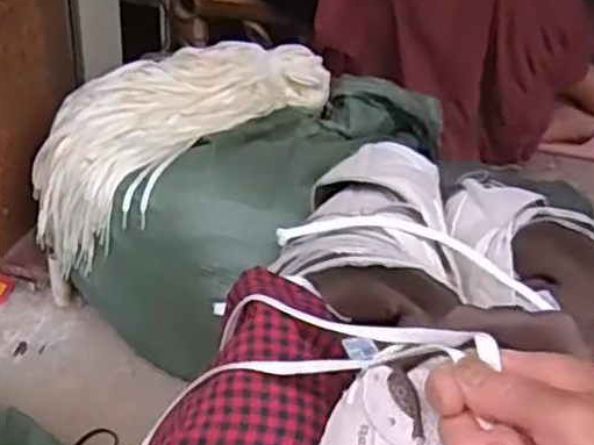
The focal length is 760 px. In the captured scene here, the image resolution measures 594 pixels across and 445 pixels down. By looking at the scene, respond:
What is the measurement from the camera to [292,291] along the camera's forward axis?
50.2 cm

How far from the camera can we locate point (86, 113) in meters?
1.008

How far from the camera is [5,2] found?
1.061 meters

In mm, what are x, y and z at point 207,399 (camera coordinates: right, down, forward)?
(-50, 100, 417)

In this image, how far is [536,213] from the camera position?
0.743 meters

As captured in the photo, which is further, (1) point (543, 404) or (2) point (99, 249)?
(2) point (99, 249)

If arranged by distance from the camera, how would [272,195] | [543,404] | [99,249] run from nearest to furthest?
[543,404]
[272,195]
[99,249]

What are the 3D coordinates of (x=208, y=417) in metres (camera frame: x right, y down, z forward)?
(-0.049, 0.107, 0.406)

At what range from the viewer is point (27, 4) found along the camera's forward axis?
1114 millimetres

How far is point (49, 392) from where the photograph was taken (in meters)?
0.987

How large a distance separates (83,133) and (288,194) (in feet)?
1.043

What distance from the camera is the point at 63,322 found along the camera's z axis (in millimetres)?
1056

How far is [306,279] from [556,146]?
106.9cm

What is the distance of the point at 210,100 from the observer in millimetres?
1048

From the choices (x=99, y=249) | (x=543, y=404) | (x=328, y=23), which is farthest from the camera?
(x=328, y=23)

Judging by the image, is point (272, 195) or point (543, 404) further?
point (272, 195)

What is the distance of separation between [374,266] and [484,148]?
82.2cm

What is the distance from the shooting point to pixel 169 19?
4.715 ft

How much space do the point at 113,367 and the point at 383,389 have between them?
703mm

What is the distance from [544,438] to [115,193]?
2.208ft

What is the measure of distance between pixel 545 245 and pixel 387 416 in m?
0.505

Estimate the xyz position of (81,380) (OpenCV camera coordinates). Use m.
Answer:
(-0.294, 0.216, 0.994)
